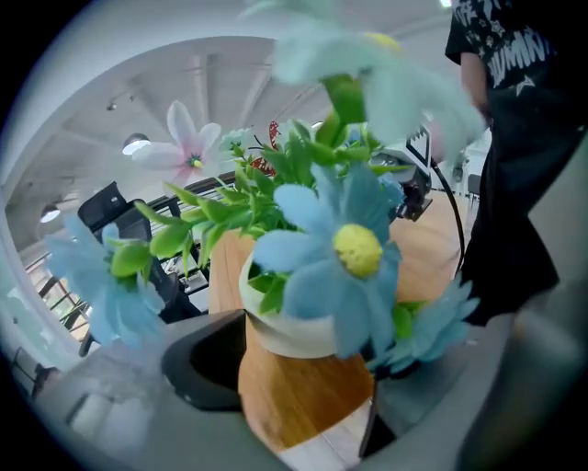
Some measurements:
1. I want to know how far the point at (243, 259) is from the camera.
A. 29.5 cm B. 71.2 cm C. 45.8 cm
A. 29.5 cm
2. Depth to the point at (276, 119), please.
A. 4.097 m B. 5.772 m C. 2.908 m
A. 4.097 m
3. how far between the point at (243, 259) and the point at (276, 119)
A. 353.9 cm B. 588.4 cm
B. 588.4 cm
